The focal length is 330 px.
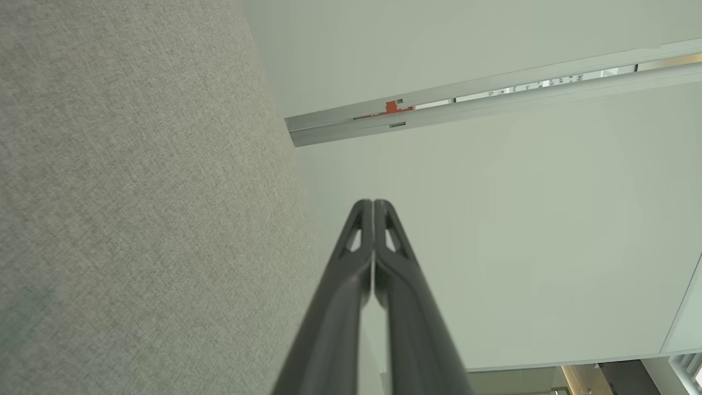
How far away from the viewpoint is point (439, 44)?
0.615 meters

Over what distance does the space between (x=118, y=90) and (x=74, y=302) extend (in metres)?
0.110

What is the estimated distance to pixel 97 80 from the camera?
166mm

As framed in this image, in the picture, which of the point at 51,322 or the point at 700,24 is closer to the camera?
the point at 51,322

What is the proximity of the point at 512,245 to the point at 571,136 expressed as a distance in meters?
0.312

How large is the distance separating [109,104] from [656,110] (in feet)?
2.945

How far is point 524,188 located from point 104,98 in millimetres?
798

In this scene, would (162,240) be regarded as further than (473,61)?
No

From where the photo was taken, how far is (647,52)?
0.571 metres

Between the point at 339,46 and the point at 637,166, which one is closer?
the point at 339,46

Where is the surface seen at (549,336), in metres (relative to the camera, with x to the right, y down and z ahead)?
(0.641, 0.451, 1.022)

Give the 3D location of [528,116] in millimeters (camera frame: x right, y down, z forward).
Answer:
(375, -170, 667)

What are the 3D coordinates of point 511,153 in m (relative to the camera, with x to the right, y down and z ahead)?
(0.360, -0.099, 0.714)

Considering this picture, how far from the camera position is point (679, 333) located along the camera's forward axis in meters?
0.980

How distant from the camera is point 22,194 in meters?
0.129

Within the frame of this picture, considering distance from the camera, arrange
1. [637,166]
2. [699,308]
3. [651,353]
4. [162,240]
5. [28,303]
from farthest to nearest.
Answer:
[651,353]
[699,308]
[637,166]
[162,240]
[28,303]

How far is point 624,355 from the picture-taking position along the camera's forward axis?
3.353 feet

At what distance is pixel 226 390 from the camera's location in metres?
0.224

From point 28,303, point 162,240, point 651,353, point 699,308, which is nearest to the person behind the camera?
point 28,303

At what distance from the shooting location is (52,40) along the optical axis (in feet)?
0.481

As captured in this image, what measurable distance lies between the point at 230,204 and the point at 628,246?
3.270 feet

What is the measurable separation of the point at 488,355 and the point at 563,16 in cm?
102.9

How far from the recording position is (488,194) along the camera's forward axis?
2.537ft
